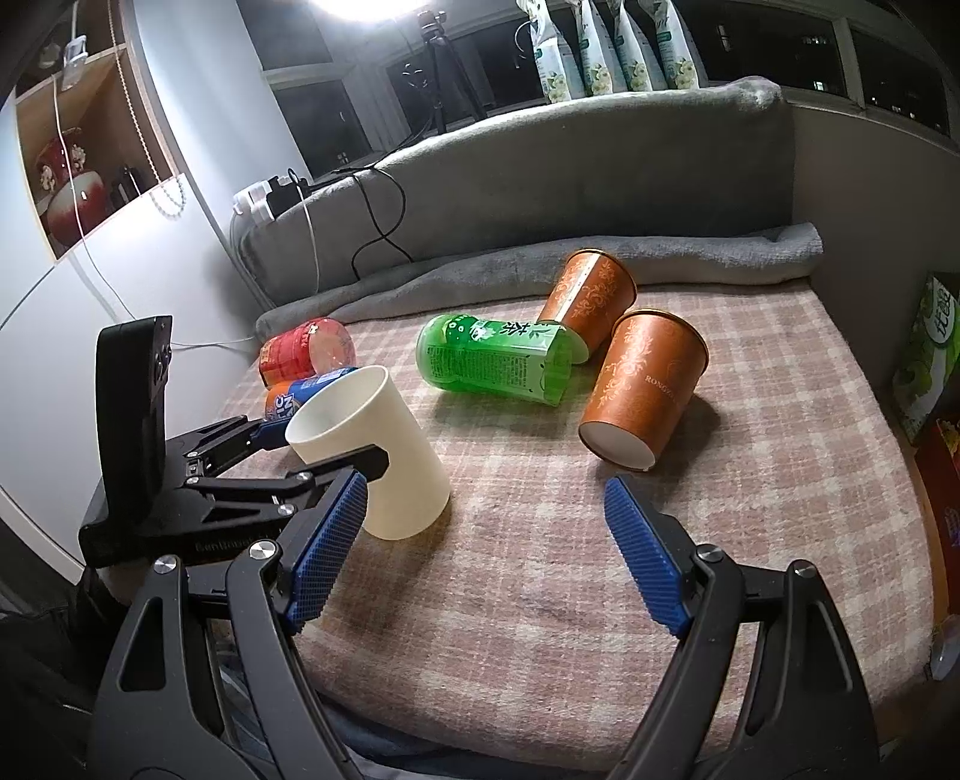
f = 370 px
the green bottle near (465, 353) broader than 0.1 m No.
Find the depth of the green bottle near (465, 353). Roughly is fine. 28 cm.
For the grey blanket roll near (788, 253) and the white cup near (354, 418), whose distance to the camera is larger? The grey blanket roll.
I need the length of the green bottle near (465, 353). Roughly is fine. 12 cm.
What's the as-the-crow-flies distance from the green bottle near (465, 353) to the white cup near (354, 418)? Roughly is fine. 12 cm.
